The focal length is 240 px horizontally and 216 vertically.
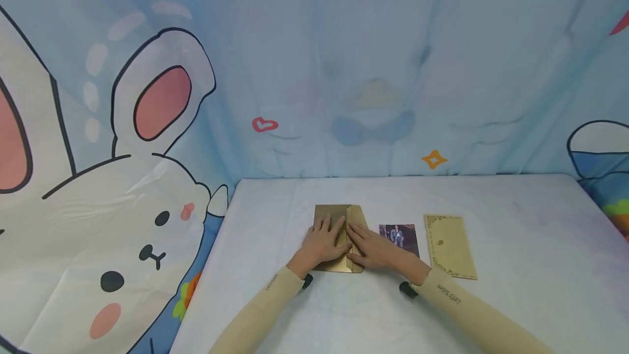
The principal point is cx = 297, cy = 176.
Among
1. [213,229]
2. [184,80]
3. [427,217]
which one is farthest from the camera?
[213,229]

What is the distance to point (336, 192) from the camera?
781mm

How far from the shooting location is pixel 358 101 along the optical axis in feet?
1.841

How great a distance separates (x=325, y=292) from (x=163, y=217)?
1.391ft

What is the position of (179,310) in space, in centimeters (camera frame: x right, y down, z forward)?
(-28.6, 36.0, 58.5)

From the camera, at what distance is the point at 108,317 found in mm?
398

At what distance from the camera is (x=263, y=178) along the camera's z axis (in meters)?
0.880

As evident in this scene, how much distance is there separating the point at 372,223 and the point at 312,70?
1.521 feet

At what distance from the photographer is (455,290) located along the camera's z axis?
0.426 metres

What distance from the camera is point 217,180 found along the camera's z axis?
0.807m

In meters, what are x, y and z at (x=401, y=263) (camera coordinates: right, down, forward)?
(0.217, 0.201, 0.506)

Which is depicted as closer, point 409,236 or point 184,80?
point 184,80

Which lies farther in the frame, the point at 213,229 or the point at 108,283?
the point at 213,229

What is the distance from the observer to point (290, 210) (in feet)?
2.488

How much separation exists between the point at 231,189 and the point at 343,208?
1.309 feet

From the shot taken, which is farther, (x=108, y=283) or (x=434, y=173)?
(x=434, y=173)

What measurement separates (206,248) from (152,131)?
1.271 feet

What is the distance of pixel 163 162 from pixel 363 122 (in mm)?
479

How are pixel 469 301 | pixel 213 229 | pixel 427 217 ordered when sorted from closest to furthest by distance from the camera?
pixel 469 301, pixel 427 217, pixel 213 229

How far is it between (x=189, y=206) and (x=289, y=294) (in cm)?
35.1

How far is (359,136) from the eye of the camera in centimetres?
65.0

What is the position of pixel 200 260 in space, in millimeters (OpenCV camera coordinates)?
(-268, 257, 666)

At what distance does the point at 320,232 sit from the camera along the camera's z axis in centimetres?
62.7
